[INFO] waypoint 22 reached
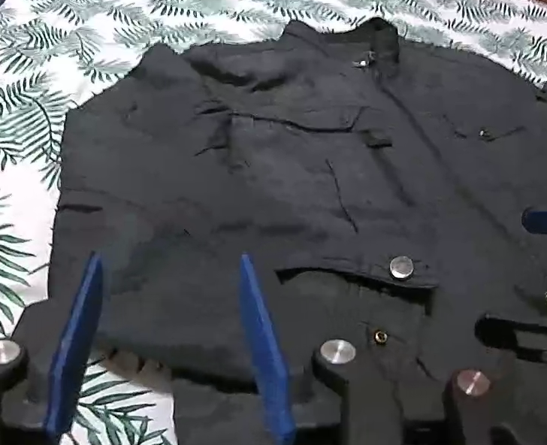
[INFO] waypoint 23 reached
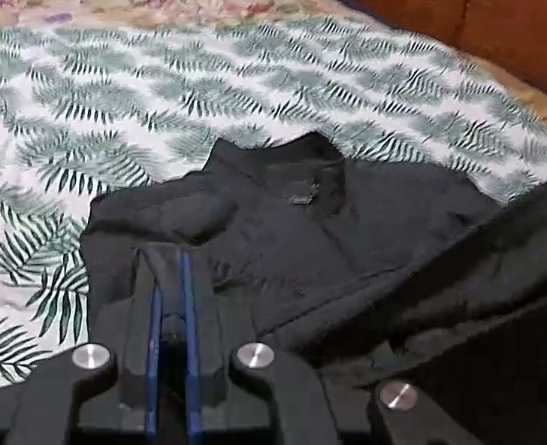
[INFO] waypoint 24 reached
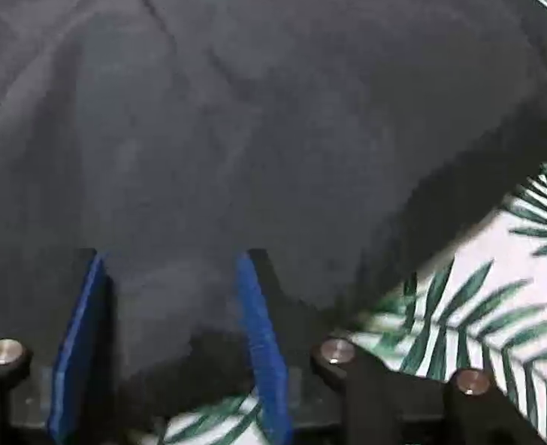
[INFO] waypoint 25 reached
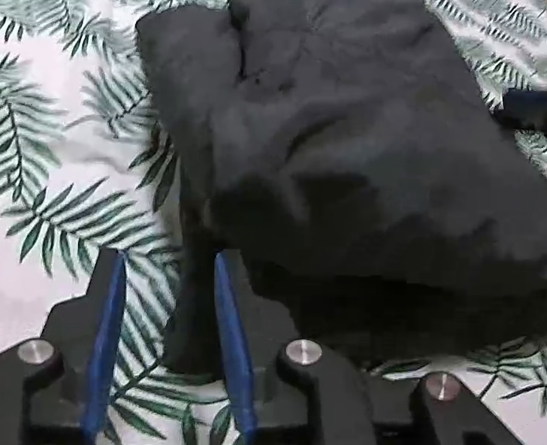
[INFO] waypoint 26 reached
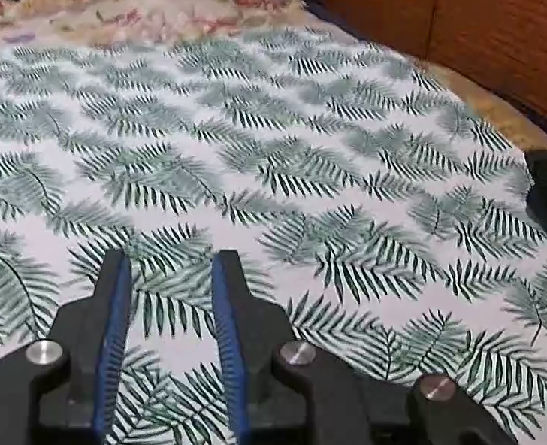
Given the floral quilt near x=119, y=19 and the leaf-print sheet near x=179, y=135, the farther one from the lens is the floral quilt.
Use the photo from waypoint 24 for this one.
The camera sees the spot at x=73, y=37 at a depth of 17.1 cm.
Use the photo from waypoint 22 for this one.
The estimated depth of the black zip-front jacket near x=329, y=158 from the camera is 38.8 cm.
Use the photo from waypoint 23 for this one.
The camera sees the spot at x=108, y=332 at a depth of 8.8 cm.
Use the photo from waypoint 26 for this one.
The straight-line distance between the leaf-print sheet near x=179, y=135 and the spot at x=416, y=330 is 47.4 cm.
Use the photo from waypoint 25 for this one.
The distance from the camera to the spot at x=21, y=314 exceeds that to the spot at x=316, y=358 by 9.2 cm.
